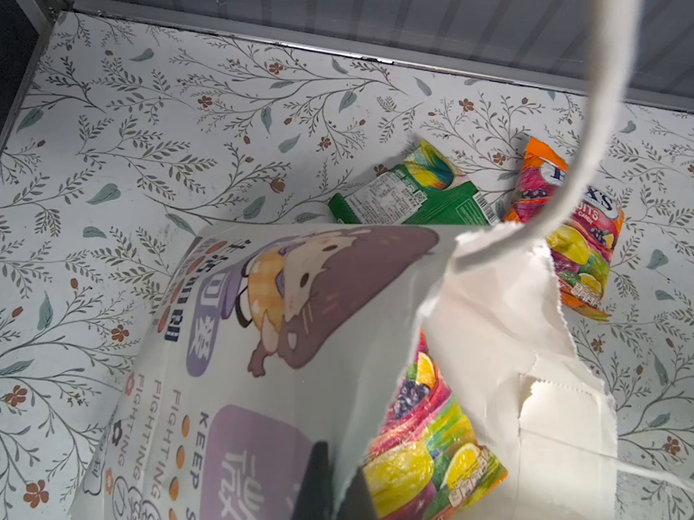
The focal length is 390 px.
Which object, the point at <648, 225> or the point at <318, 462>, has more distance to the camera?
A) the point at <648, 225>
B) the point at <318, 462>
=> A
I want to know how far the point at <458, 119> is from the camera.
A) 761 millimetres
B) 481 millimetres
=> B
From this vantage point, how far off is the point at <675, 143>?
A) 520 millimetres
B) 351 millimetres
=> A
The point at <133, 97> closer than 900 millimetres to the lens?
A) No
B) Yes
=> B
please estimate depth for the point at <687, 173>
A) 820 millimetres
B) 1321 millimetres
C) 2130 millimetres
D) 508 millimetres
=> D
The point at <17, 174> — depth?
A) 662 millimetres
B) 380 millimetres
=> B
Work out how far the point at <675, 143> is from the point at <318, 462>.
A) 1342 millimetres
B) 638 millimetres
C) 925 millimetres
=> B
